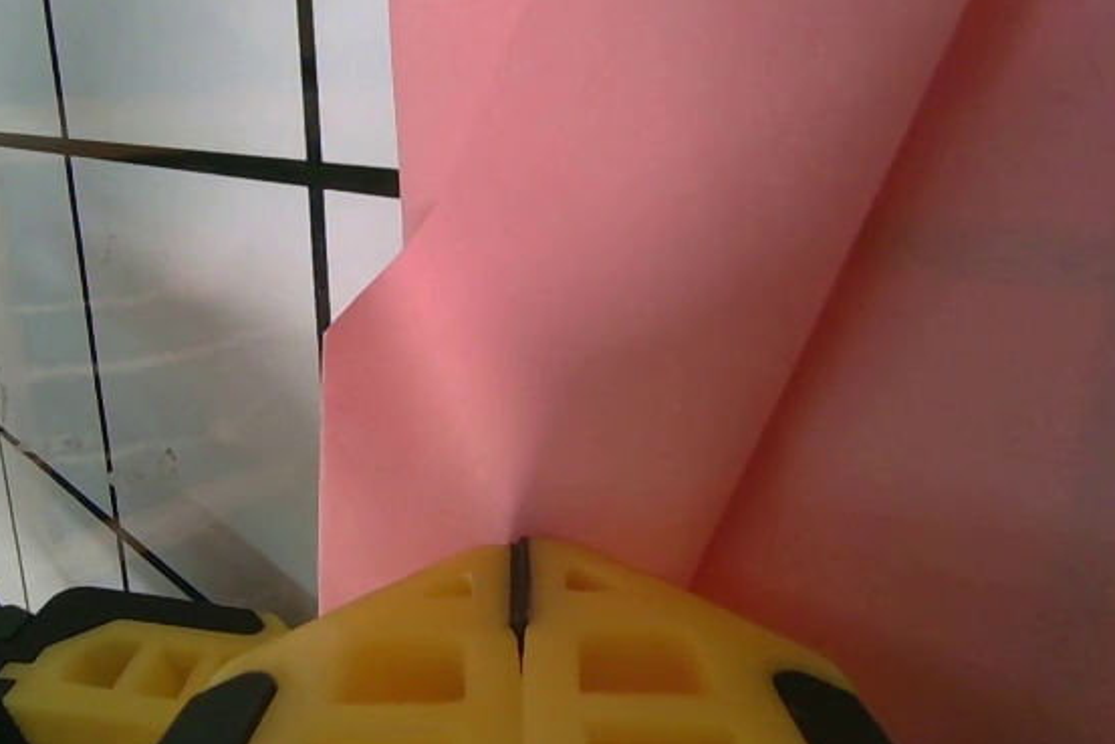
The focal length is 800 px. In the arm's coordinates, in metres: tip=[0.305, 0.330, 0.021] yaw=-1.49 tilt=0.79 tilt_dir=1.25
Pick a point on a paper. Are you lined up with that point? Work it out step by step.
Paper: pixel (676, 15)
Spot straight below the gripper: (568, 560)
Gap right in the picture ~ 0.017 m
Gap up in the picture ~ 0.062 m
Picture right, in the arm's axes = (cos(yaw), sin(yaw)) = (cos(-1.49), sin(-1.49)) = (0.081, -0.997)
Picture up, in the arm's axes = (-sin(yaw), cos(yaw)) = (0.997, 0.081)
Move = gap right * picture right + gap up * picture up = 0.017 * (0.081, -0.997) + 0.062 * (0.997, 0.081) = (0.063, -0.012) m
Target = tip + move = (0.305, 0.330) + (0.063, -0.012) = (0.368, 0.318) m
Length of the move = sqrt(0.063**2 + (-0.012)**2) = 0.064 m
Lined up (within 0.02 m)? 0.064 >= 0.02, so no
